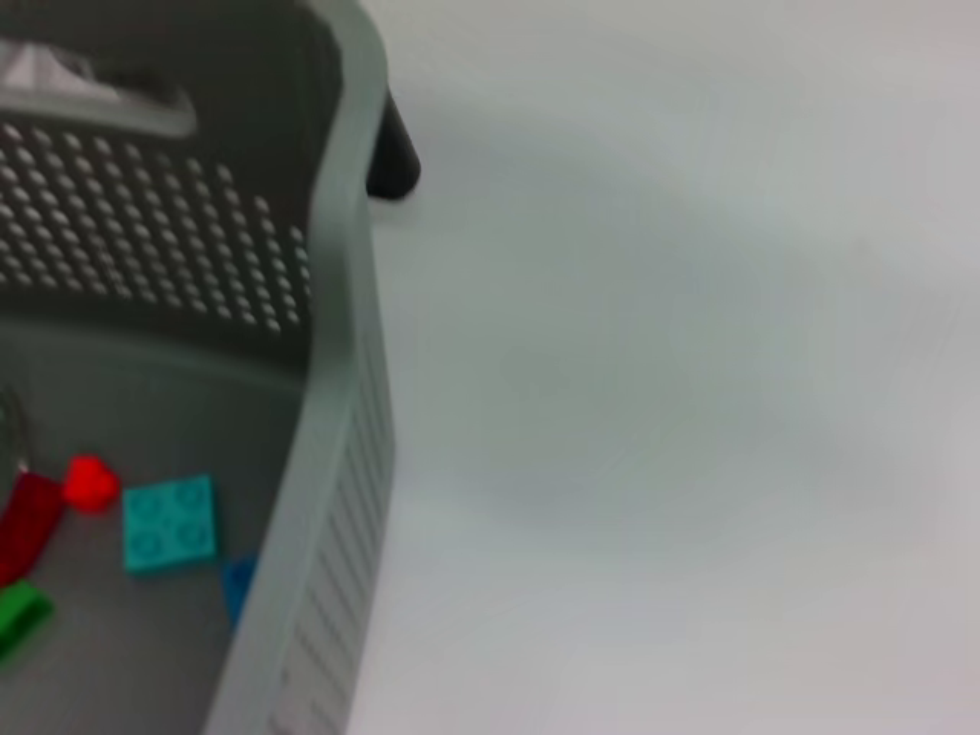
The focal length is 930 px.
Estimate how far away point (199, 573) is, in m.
0.334
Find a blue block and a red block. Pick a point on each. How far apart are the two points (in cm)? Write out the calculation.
Blue block: at (169, 516), depth ≈ 33.0 cm
Red block: at (94, 489), depth ≈ 34.1 cm
Gap in the image plane ≈ 3.2 cm
Depth gap = 34.1 - 33.0 = 1.1 cm
Total distance = √(gap in the image plane² + depth gap²) = √(3.2² + 1.1²) = 3.4 cm
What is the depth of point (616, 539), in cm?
34.4
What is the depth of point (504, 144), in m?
0.442
